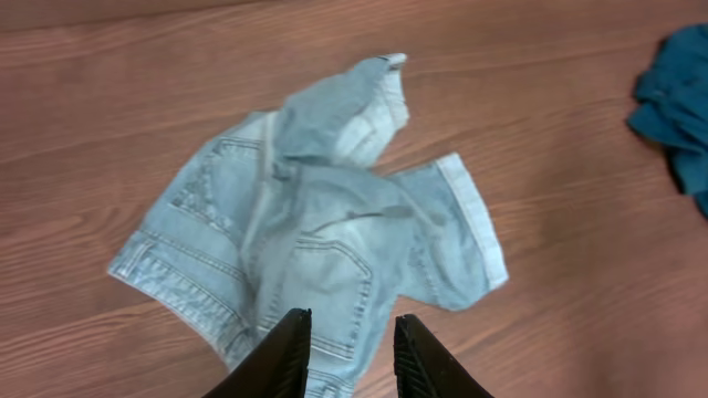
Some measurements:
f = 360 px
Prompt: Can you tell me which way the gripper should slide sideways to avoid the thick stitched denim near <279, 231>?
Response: right

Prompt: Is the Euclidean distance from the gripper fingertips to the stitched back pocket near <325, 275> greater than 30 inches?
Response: no

